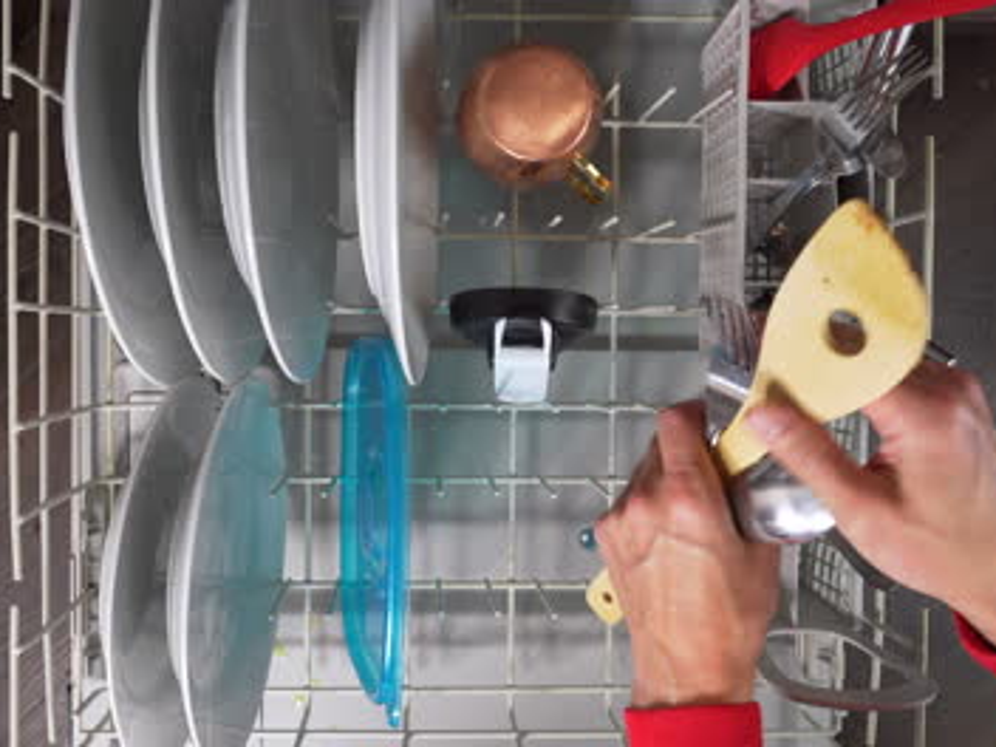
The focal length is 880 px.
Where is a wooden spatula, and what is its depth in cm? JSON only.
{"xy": [824, 338], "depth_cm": 48.6}
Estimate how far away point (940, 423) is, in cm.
57.8
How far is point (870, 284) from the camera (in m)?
0.456
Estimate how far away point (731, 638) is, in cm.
64.0
